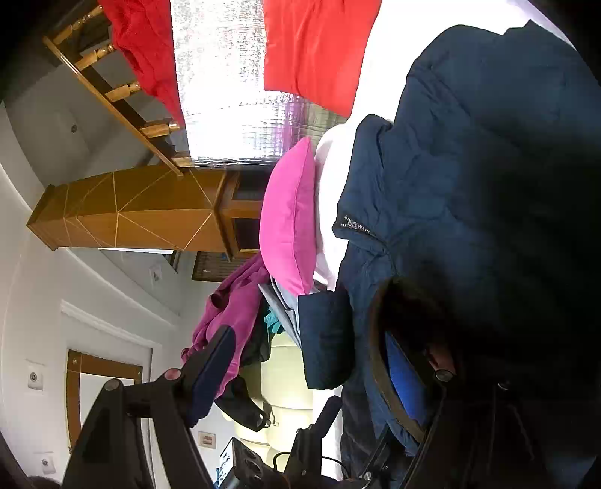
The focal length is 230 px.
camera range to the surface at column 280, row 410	0.78 m.
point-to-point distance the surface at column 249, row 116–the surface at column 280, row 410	1.14 m.
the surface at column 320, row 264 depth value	0.67 m.
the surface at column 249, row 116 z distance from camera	0.73 m.
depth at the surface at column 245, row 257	1.26 m.
